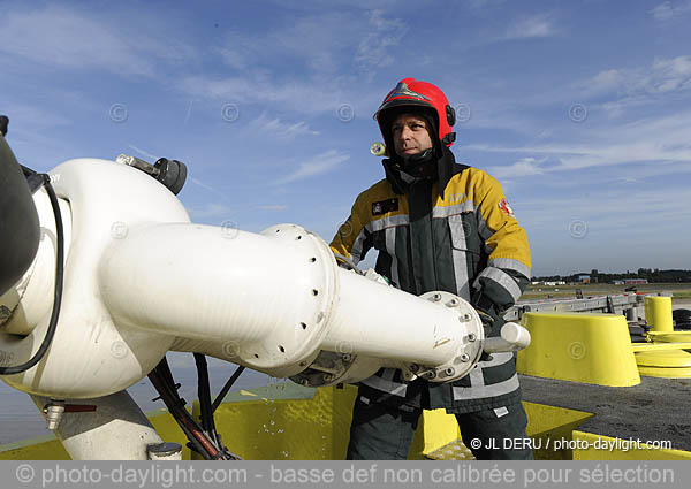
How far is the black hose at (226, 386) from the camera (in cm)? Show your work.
Endpoints: (243, 366), (212, 409)
Real size ≈ 16.0 cm
Size in the image = √((243 − 212)² + (409 − 366)²) = 53 px
Focal length ≈ 530 px
Distance from the camera = focal length × real size ÷ size in the image = 530 × 16.0 ÷ 53 = 160.0 cm
